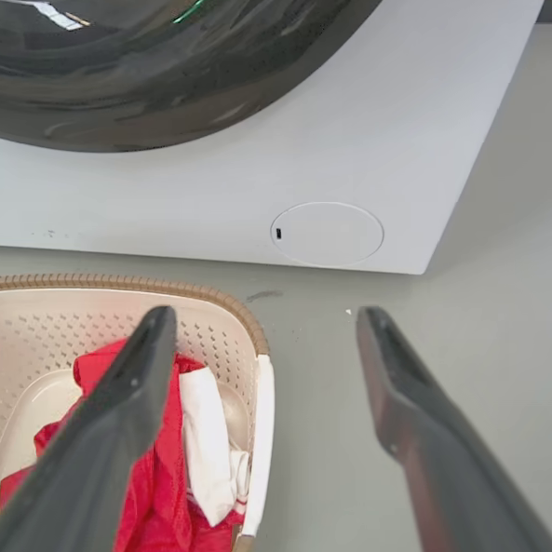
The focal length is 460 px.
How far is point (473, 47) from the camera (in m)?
0.287
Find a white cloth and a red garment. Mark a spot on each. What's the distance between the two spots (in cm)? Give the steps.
White cloth: pixel (216, 463), depth ≈ 37.8 cm
Red garment: pixel (167, 539), depth ≈ 35.2 cm
Gap across the image ≈ 6.2 cm
Depth gap = 37.8 − 35.2 = 2.6 cm
Distance = √(gap across the image² + depth gap²) = √(6.2² + 2.6²) = 6.7 cm
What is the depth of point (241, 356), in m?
0.387
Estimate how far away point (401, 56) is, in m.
0.298
